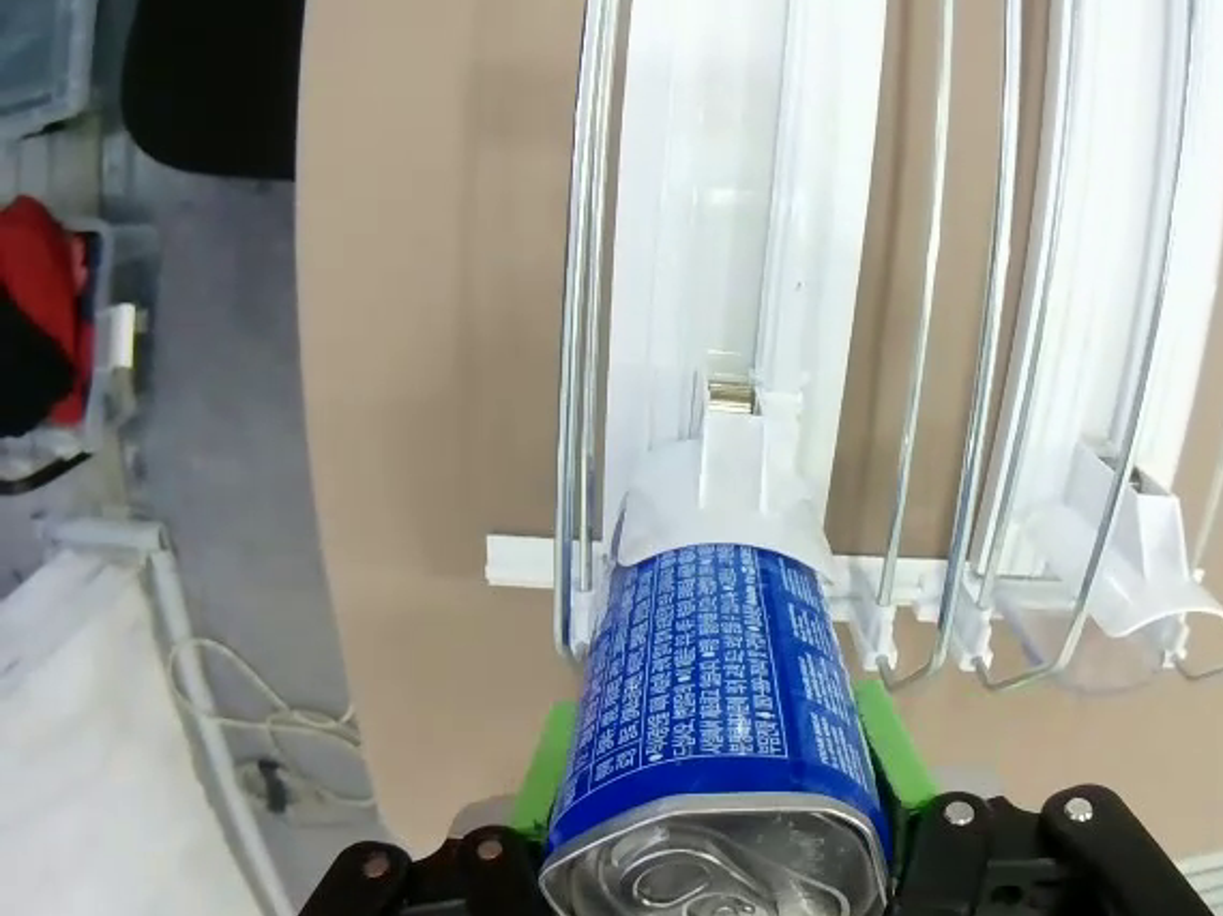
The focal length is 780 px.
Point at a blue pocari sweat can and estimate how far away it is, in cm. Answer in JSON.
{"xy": [721, 837], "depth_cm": 8.9}
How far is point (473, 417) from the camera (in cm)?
22.0
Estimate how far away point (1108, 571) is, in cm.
18.9
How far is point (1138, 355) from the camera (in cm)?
20.5
